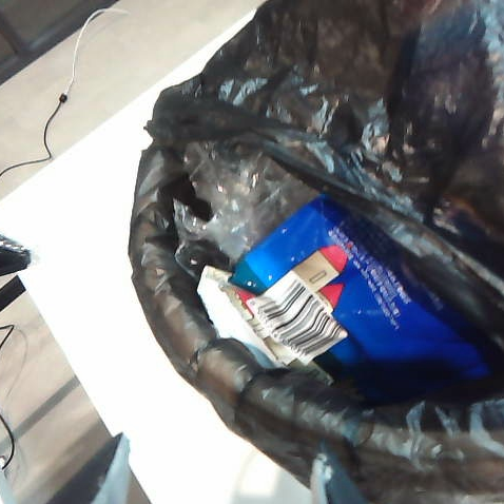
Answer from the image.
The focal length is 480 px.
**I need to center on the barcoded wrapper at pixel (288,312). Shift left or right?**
right

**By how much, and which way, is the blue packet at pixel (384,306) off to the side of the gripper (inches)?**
right: 2.1 in

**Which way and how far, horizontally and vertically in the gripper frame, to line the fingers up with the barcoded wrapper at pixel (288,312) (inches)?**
right: 0.7 in / down: 1.4 in

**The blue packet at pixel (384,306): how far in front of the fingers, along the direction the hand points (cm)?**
about 8.0 cm

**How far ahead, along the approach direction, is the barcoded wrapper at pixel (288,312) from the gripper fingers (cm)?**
about 8.4 cm

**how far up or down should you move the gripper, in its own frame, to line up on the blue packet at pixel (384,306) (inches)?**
down: 1.1 in

